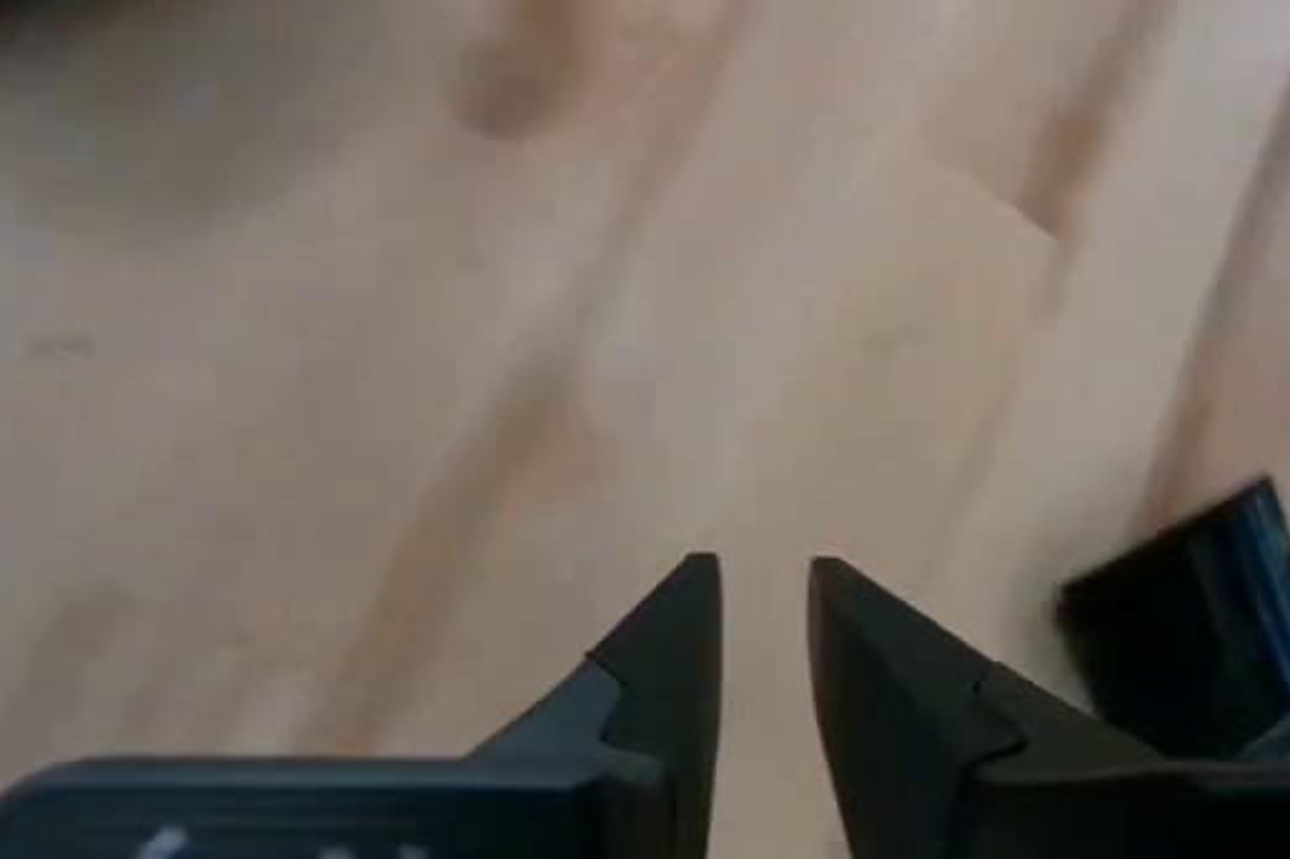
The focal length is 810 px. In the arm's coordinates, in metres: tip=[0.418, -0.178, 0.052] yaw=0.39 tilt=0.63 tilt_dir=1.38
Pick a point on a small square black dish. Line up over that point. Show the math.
Small square black dish: at (1188, 617)
Going straight down, the gripper lands at: (680, 598)
Error right in the picture ≈ 0.105 m
Error up in the picture ≈ -0.005 m
Picture right, in the arm's axes = (cos(yaw), sin(yaw)) = (cos(0.39), sin(0.39)) = (0.925, 0.380)
Picture up, in the arm's axes = (-sin(yaw), cos(yaw)) = (-0.380, 0.925)
Move = error right × picture right + error up × picture up = 0.105 × (0.925, 0.380) + (-0.005) × (-0.380, 0.925) = (0.099, 0.035) m
Target = tip + move = (0.418, -0.178) + (0.099, 0.035) = (0.517, -0.143) m
Distance to move = √(0.099² + 0.035²) = 0.105 m
Already lined up (within 0.02 m)? 0.105 ≥ 0.02, so no
